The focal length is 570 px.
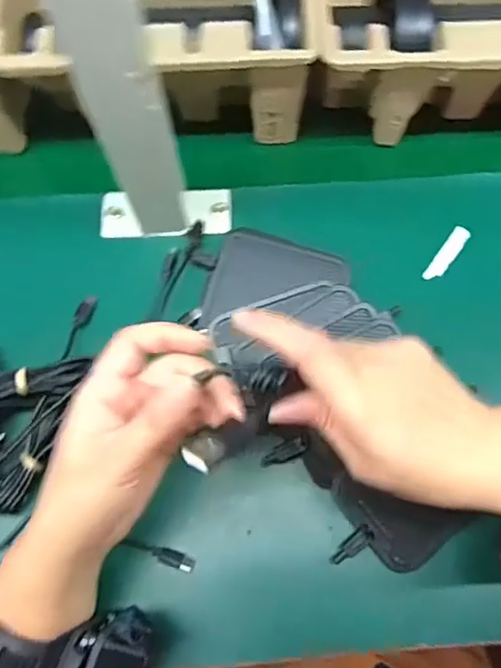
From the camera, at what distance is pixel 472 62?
0.39 meters

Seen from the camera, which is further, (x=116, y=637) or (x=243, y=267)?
(x=243, y=267)

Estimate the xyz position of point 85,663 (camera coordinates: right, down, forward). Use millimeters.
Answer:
(-88, 178, 312)

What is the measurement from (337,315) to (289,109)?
0.17 meters

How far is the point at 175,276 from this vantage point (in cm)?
43.7

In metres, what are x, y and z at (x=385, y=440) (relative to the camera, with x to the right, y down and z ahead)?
(0.062, 0.048, 0.255)

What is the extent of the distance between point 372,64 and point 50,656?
1.354 feet

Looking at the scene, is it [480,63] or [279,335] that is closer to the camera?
[279,335]

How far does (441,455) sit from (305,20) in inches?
12.41

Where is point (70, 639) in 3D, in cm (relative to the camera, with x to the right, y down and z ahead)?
(-9.7, 16.6, 31.5)

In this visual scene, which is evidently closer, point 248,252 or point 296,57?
point 296,57

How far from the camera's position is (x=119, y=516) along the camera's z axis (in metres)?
0.30

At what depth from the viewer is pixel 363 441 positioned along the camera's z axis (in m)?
0.26

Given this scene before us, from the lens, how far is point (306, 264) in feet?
1.45

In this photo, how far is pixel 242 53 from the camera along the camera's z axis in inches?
15.43

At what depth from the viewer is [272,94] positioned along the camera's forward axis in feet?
1.43

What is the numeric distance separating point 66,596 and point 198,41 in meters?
0.36

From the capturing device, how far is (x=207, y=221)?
18.04 inches

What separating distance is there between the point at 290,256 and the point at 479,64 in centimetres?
18.7

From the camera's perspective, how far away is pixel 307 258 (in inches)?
17.38

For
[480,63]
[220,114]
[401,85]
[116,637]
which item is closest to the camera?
[116,637]

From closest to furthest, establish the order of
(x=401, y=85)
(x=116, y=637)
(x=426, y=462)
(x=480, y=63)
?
(x=426, y=462) < (x=116, y=637) < (x=480, y=63) < (x=401, y=85)
